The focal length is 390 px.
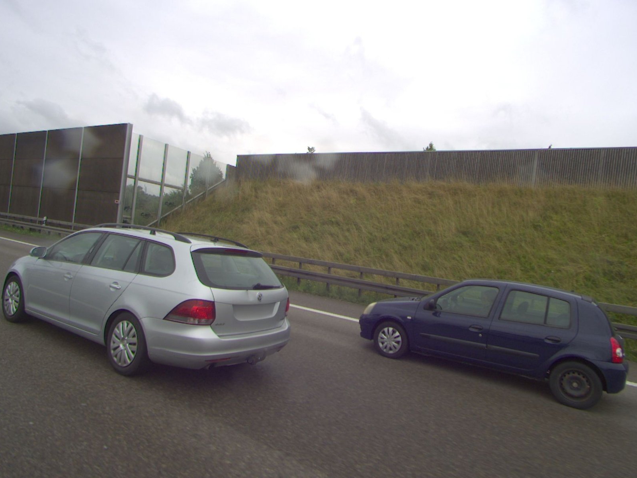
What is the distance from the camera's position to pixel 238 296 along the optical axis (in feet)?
10.9

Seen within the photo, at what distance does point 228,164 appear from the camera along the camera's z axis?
3308 cm

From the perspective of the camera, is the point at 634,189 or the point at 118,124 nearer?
the point at 634,189

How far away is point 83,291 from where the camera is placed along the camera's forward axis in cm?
440

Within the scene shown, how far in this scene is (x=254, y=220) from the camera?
25.2 meters

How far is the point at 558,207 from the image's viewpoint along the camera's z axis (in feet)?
62.9

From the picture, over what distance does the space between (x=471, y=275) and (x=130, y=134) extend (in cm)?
2040

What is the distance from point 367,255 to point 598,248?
31.7 ft

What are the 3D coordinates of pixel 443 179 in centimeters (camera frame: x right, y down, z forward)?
(774, -354, 2442)

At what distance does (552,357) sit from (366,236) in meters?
15.7

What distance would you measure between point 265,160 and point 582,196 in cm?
2210

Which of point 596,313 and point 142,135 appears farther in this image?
point 142,135

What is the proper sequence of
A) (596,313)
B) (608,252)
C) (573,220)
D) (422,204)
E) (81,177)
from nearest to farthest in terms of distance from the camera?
1. (596,313)
2. (608,252)
3. (573,220)
4. (422,204)
5. (81,177)

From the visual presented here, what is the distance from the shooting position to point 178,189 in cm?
3357

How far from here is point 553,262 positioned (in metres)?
16.0

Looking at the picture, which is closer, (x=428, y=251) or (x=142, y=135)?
(x=428, y=251)

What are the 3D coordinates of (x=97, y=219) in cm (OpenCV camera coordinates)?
(-1369, -116, 2451)

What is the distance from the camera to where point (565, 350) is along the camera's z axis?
4.88 meters

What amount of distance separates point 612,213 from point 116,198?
2613cm

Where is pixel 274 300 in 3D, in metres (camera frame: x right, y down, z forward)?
(-0.37, 0.49, 3.25)

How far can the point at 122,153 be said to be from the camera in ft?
77.3

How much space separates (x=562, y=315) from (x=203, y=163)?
38.0 meters

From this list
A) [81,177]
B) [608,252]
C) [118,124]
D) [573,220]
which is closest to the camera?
[608,252]
